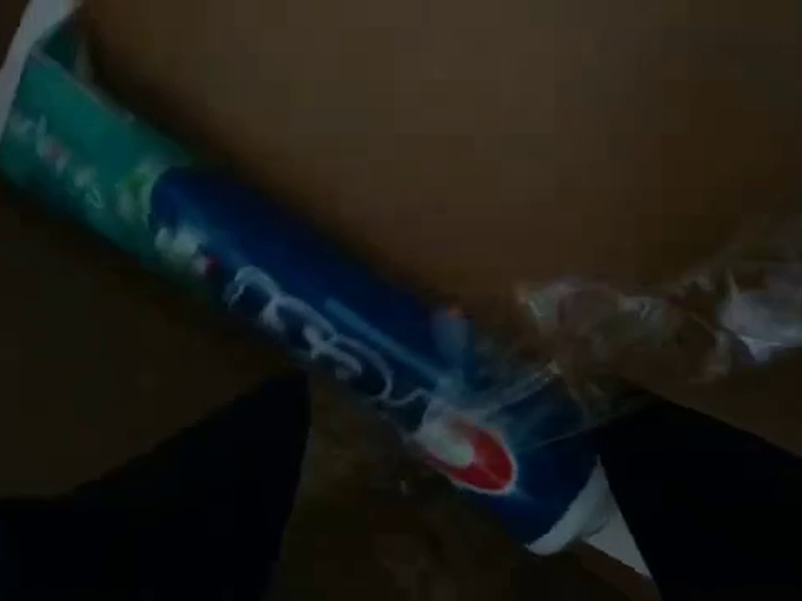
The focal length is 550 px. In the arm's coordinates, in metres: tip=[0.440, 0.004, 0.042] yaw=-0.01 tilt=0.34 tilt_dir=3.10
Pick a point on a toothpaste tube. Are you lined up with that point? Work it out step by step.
Toothpaste tube: at (278, 301)
Going straight down, the gripper lands at: (461, 374)
Gap right in the picture ≈ -0.043 m
Gap up in the picture ≈ 0.012 m
Picture right, in the arm's axes = (cos(yaw), sin(yaw)) = (cos(-0.01), sin(-0.01)) = (1.000, -0.010)
Picture up, in the arm's axes = (-sin(yaw), cos(yaw)) = (0.010, 1.000)
Move = gap right × picture right + gap up × picture up = -0.043 × (1.000, -0.010) + 0.012 × (0.010, 1.000) = (-0.043, 0.012) m
Target = tip + move = (0.440, 0.004) + (-0.043, 0.012) = (0.397, 0.016) m
Length of the move = √((-0.043)² + 0.012²) = 0.045 m
Lined up (within 0.02 m)? 0.045 ≥ 0.02, so no
